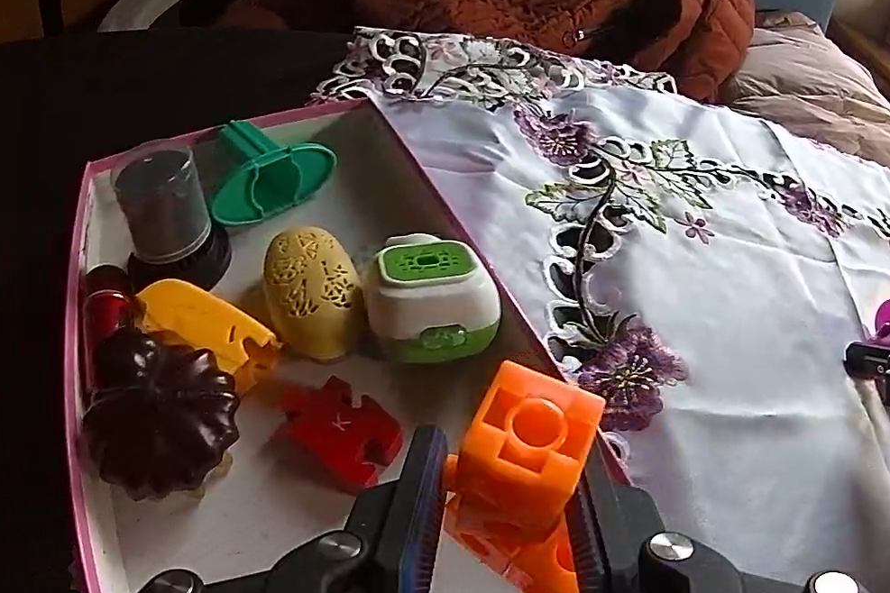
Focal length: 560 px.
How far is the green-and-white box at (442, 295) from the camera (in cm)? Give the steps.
Real size ≈ 5.1 cm
Endpoints: (366, 307), (497, 288)
Apparent size = sqrt((497 - 366)^2 + (307 - 288)^2) = 132 px
Depth = focal length * real size / apparent size = 560 * 5.1 / 132 = 21.6 cm
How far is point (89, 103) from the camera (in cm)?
34.3
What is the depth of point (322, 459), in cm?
18.8
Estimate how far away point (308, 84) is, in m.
0.392
